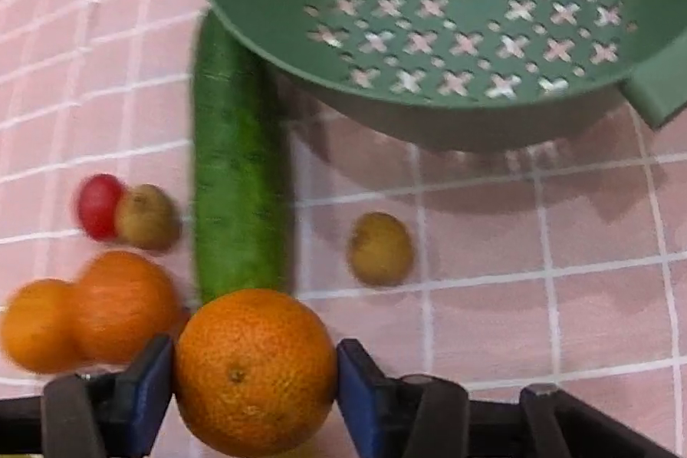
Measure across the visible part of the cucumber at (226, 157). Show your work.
Physical size ≈ 3.7 cm
Edge pixels: (192, 158), (286, 157)
Size in pixels = √((286 - 192)² + (158 - 157)²) = 94 px
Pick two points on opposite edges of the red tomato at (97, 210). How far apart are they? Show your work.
Physical size ≈ 3.0 cm
Edge pixels: (92, 238), (104, 174)
Size in pixels = √((104 - 92)² + (238 - 174)²) = 65 px
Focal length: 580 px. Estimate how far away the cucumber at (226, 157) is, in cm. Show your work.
Distance from the camera = focal length × physical size / size in pixels = 580 × 3.7 / 94 = 22.8 cm
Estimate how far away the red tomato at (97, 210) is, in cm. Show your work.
Distance from the camera = focal length × physical size / size in pixels = 580 × 3.0 / 65 = 26.8 cm
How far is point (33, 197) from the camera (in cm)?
30.2
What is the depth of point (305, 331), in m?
0.133
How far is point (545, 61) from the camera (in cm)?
21.5
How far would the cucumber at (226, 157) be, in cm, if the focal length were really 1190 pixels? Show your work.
Distance from the camera = focal length × physical size / size in pixels = 1190 × 3.7 / 94 = 46.8 cm
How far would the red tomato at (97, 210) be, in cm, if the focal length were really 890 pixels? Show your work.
Distance from the camera = focal length × physical size / size in pixels = 890 × 3.0 / 65 = 41.1 cm
